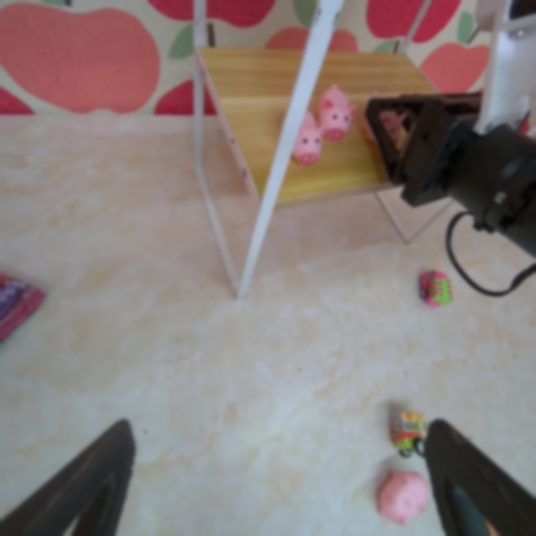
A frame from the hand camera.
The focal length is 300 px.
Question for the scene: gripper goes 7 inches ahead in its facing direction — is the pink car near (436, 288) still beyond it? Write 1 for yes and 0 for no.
1
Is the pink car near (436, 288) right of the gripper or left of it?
right
